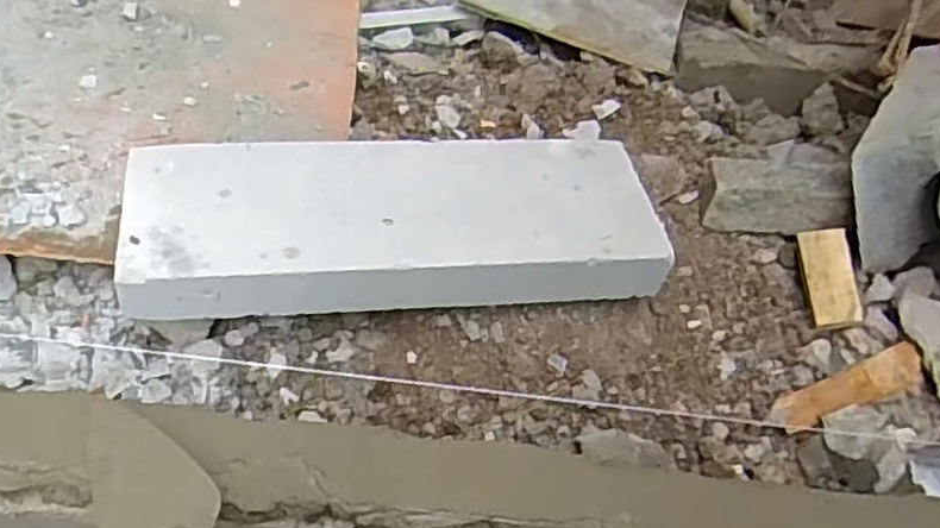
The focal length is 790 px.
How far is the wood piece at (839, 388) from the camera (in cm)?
92.9
